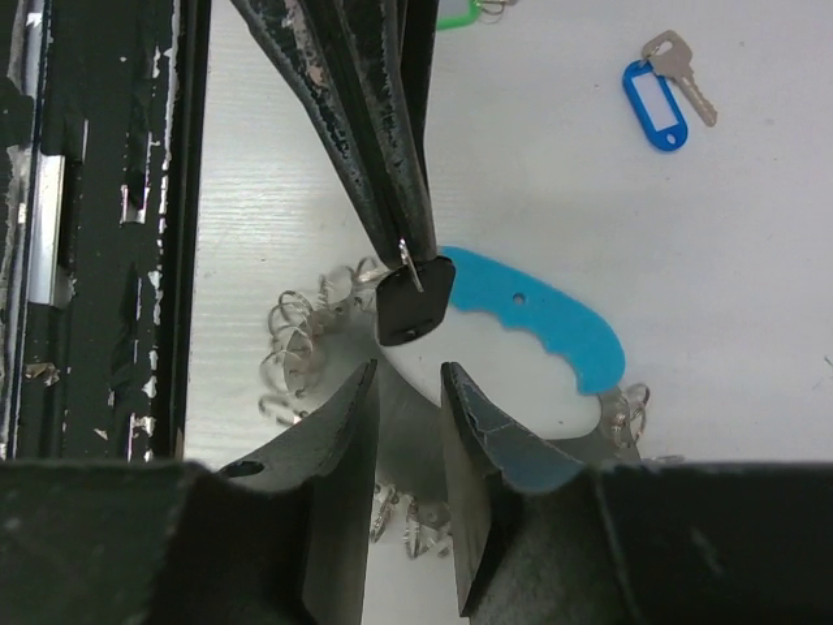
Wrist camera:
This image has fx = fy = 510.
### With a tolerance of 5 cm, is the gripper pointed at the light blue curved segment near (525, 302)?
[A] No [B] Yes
[A] No

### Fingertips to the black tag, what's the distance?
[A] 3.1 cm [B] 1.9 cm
[A] 3.1 cm

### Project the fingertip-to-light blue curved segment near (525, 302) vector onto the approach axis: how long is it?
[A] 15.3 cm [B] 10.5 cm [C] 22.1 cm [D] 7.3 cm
[D] 7.3 cm

